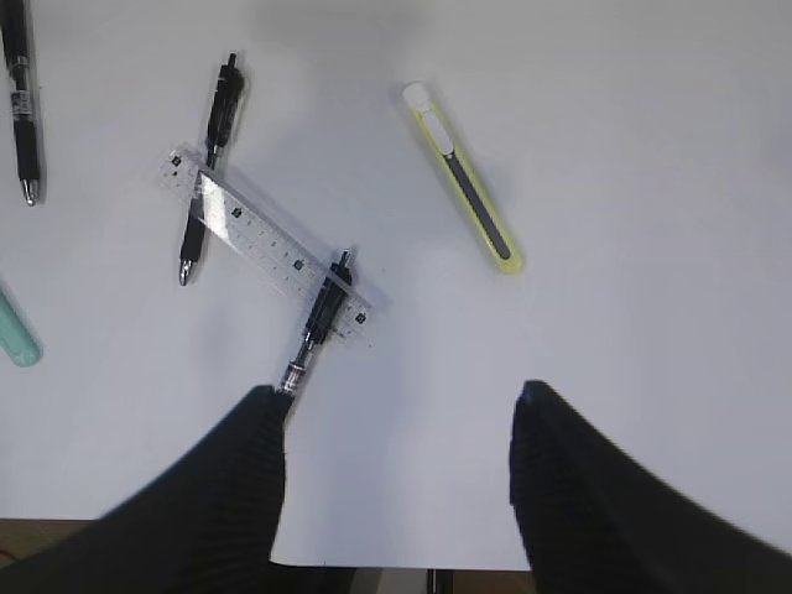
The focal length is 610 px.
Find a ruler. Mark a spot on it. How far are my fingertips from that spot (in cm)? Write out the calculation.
Where the fingertips would meet: at (392, 401), depth ≈ 12.1 cm
Ruler: at (240, 223), depth ≈ 37.0 cm
Ahead = object depth - fingertip depth = 37.0 - 12.1 = 24.9 cm
Right of the fingertips ≈ -9.4 cm
Down from the fingertips ≈ -5.6 cm
Total distance = √(ahead² + right² + down²) = √(24.9² + (-9.4)² + (-5.6)²) = 27.2 cm
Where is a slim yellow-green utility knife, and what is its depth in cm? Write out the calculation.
Position in the image: (468, 188)
Opposite edges: (411, 85), (516, 273)
Size in the image = √((516 - 411)² + (273 - 85)²) = 215 px
Actual size ≈ 12.8 cm
Depth = focal length · actual size / size in the image = 610 · 12.8 / 215 = 36.3 cm
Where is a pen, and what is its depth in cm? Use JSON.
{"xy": [229, 81], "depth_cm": 37.5}
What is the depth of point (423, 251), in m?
0.369
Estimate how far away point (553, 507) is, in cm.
9.3
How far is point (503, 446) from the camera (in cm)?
35.9
